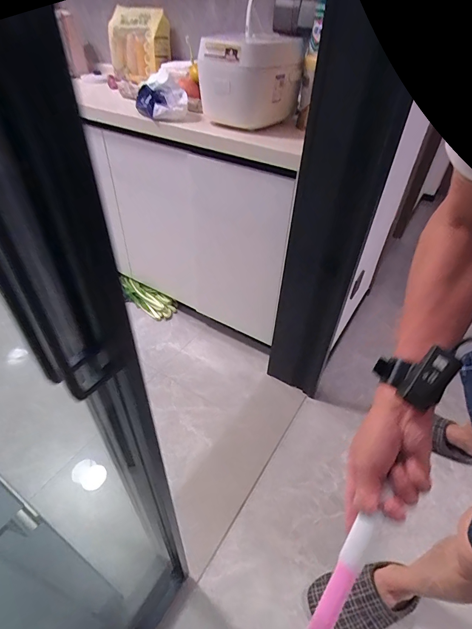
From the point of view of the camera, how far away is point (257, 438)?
1.197 metres

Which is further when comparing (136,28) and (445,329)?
(136,28)

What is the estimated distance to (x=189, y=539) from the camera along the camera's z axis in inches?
37.01

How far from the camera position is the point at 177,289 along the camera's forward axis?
1.471 m

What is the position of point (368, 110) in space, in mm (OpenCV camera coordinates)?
(277, -429, 716)

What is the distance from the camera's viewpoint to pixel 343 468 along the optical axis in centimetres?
106.0

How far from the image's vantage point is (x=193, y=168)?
1.178m

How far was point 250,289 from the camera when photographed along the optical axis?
164.1 cm

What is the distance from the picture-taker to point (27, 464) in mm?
1086

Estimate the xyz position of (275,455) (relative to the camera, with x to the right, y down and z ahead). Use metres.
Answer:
(0.132, 0.473, 1.145)

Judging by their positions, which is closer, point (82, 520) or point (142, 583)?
point (142, 583)

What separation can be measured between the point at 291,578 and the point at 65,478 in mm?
732

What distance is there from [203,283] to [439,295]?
3.886 feet

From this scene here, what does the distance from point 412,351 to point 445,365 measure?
5.0 cm

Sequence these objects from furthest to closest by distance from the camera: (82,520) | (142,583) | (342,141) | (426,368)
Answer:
1. (82,520)
2. (142,583)
3. (342,141)
4. (426,368)

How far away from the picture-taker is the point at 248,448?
1169 mm

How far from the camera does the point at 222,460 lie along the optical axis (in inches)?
44.85

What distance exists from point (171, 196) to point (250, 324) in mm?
733

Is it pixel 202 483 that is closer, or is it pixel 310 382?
pixel 202 483

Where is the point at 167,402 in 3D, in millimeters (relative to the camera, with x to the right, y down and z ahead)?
(-260, 333, 1292)

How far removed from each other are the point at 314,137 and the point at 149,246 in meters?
0.718

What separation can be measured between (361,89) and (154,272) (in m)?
0.926

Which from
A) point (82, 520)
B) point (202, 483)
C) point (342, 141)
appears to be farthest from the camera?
point (202, 483)
